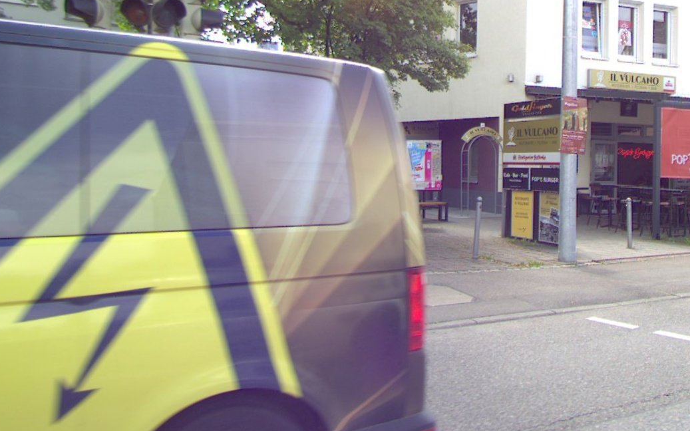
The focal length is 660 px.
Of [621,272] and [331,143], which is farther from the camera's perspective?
[621,272]

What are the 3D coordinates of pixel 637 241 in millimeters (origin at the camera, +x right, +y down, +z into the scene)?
(5287, 462, 11536)

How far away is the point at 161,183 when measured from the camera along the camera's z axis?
2.18m

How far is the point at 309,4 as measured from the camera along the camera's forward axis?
11.9 m

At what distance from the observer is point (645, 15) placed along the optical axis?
18.1 m

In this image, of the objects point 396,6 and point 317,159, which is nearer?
point 317,159

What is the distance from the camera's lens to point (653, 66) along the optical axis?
721 inches

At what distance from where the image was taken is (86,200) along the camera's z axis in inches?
82.1

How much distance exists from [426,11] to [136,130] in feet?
33.3

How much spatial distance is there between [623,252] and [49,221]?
32.2ft

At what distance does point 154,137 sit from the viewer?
85.9 inches

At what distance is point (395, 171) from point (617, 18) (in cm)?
1826

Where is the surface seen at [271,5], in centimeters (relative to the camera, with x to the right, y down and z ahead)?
(-144, -398, 1279)

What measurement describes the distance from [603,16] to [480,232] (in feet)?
56.9

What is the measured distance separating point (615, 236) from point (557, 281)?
195 inches

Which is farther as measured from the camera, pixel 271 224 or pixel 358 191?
pixel 358 191

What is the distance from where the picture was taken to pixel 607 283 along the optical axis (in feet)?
25.8

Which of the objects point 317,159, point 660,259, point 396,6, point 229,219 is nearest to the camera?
point 229,219

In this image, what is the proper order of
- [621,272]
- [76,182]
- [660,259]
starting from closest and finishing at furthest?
[76,182] → [621,272] → [660,259]

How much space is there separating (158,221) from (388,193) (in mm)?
875

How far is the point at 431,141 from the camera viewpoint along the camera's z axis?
2.68m

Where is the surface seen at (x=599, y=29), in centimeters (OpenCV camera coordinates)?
(733, -512, 1797)

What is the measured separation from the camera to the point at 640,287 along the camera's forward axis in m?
7.81
